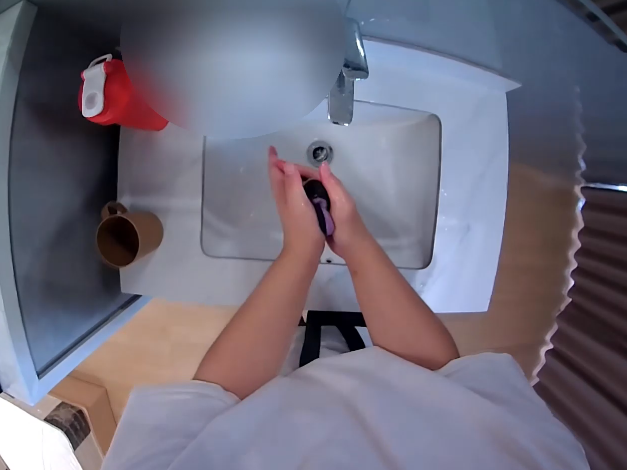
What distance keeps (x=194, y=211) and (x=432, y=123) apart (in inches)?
18.88

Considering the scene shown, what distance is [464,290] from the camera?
23.27 inches

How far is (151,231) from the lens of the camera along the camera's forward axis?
0.517 metres

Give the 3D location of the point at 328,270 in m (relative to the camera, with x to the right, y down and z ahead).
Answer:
(0.028, 0.066, 0.572)

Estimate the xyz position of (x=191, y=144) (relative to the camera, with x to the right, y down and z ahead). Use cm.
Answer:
(-21.7, -16.7, 51.1)

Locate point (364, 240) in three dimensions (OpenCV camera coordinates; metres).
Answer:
(0.067, 0.006, 0.401)

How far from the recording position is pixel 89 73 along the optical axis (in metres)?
0.281

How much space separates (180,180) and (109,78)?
0.802 ft

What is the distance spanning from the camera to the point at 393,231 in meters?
0.628

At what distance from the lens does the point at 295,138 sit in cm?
65.1

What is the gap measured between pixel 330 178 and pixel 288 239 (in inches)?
3.65

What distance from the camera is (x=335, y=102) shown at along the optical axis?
1.314 ft

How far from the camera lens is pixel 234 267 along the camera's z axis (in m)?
0.568

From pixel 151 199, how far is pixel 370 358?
46.2 centimetres

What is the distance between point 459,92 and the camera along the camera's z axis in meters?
0.516

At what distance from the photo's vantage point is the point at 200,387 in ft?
1.070
